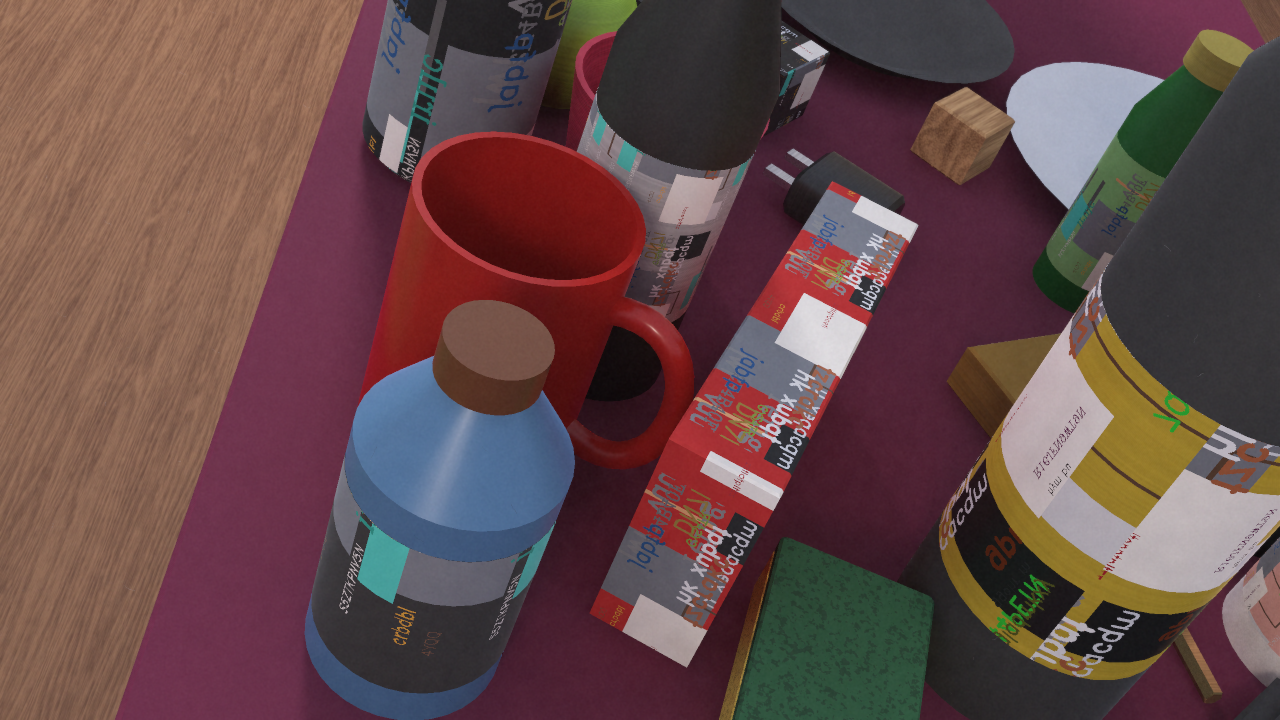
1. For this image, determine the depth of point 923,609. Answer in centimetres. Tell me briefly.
About 49.8cm.
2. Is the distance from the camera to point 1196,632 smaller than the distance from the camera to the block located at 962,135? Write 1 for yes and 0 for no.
1
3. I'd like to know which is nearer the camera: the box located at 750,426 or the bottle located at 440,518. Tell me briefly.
Looks like the bottle.
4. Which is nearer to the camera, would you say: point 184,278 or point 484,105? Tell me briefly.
Point 484,105, it seems.
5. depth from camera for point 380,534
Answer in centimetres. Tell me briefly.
About 39.1cm from the camera.
